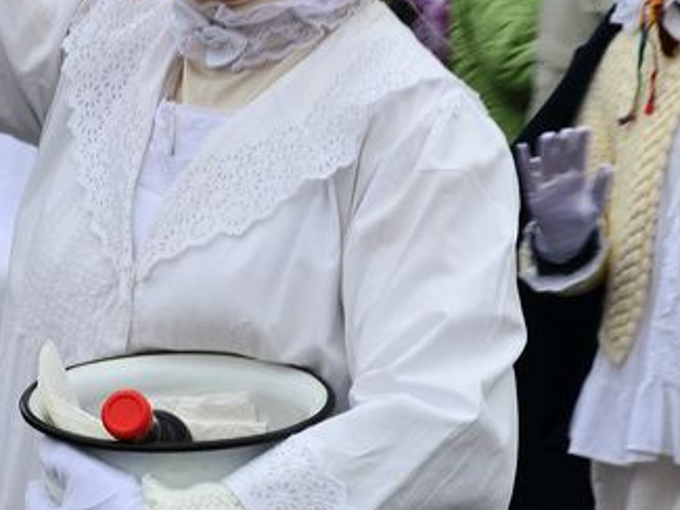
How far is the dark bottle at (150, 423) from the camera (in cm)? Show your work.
Endpoints: (101, 423), (187, 425)
Actual span ≈ 7.9 cm
Span in pixels = √((187 − 101)² + (425 − 423)²) = 86 px
Focal length ≈ 2430 px
Distance from the camera = focal length × actual span ÷ span in pixels = 2430 × 7.9 ÷ 86 = 223.2 cm
